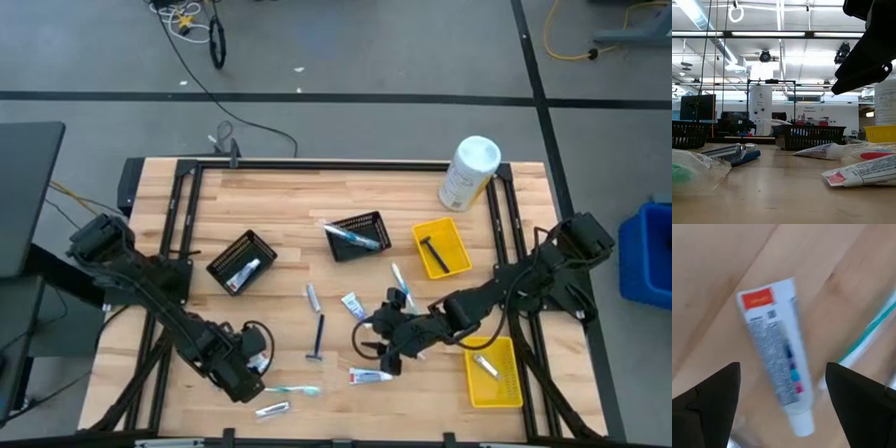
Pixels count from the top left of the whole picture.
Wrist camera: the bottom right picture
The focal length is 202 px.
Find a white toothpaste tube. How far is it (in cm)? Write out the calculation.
Pixel: (774, 361)
Edge pixels: (764, 286), (785, 413)
Size in the image = √((785 - 764)² + (413 - 286)²) = 129 px
Physical size ≈ 8.3 cm
Depth = focal length · physical size / size in the image = 202 · 8.3 / 129 = 13.0 cm
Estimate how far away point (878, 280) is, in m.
0.142
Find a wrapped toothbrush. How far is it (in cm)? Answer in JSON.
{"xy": [877, 317], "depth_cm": 14.3}
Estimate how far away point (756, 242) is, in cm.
12.2
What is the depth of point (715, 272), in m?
0.121
